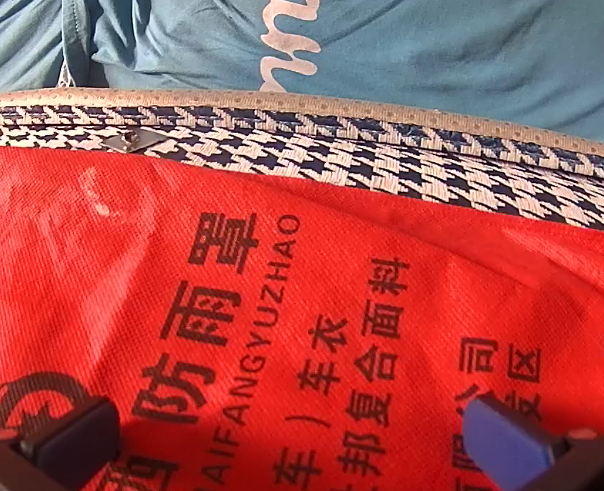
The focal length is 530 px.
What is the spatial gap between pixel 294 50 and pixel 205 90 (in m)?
0.062

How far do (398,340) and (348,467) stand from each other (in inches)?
1.89

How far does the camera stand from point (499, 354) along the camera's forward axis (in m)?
0.166

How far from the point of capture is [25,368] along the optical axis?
0.161 metres

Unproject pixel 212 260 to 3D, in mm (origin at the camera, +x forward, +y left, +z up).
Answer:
(193, 33, -5)

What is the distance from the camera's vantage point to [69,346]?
0.170 meters

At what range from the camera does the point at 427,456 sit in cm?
14.3

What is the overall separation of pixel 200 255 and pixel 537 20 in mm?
264

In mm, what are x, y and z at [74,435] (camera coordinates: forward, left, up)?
(103, 50, -41)

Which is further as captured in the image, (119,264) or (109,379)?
(119,264)

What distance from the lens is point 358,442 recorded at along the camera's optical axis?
14.6 cm

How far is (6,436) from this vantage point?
8.9cm

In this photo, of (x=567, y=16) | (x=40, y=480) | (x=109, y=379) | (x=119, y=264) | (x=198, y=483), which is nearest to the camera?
(x=40, y=480)

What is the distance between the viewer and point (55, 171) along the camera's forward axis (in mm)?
219

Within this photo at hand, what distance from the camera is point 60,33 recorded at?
1.122 feet

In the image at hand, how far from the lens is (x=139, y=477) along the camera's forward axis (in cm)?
13.5

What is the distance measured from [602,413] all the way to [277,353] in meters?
0.111

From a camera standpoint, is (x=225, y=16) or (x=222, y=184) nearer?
(x=222, y=184)

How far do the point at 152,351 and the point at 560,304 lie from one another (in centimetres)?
14.7

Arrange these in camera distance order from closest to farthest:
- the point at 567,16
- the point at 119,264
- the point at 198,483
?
1. the point at 198,483
2. the point at 119,264
3. the point at 567,16

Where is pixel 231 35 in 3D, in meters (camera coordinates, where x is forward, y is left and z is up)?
(0.329, 0.046, 0.139)

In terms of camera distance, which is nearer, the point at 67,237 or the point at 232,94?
the point at 67,237

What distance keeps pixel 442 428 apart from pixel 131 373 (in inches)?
3.94
